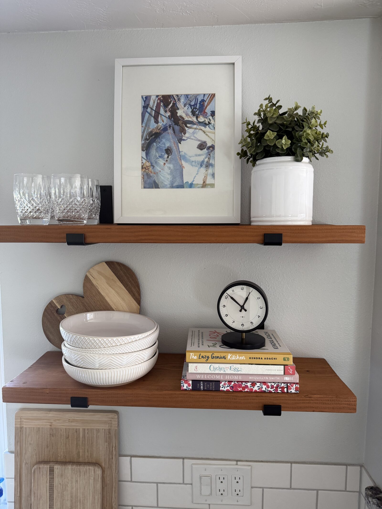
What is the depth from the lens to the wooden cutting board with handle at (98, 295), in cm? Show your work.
Edges: (42, 326), (138, 281)
Real span across the view ≈ 32.7 cm
Span in pixels = sqrt((138 - 42)^2 + (326 - 281)^2) = 106 px
Focal length ≈ 360 px
Depth = focal length * real span / span in pixels = 360 * 32.7 / 106 = 111.1 cm
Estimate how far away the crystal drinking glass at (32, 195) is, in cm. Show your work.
Edges: (32, 174), (32, 224)
Real span across the view ≈ 12.8 cm
Span in pixels = 224 - 174 = 50 px
Depth = focal length * real span / span in pixels = 360 * 12.8 / 50 = 92.2 cm
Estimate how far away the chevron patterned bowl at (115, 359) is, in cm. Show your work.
Edges: (62, 352), (156, 351)
Real span across the view ≈ 23.0 cm
Span in pixels = sqrt((156 - 62)^2 + (352 - 351)^2) = 94 px
Depth = focal length * real span / span in pixels = 360 * 23.0 / 94 = 88.1 cm
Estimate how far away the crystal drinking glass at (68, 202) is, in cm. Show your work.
Edges: (69, 173), (69, 224)
Real span across the view ≈ 12.9 cm
Span in pixels = 224 - 173 = 51 px
Depth = focal length * real span / span in pixels = 360 * 12.9 / 51 = 91.1 cm
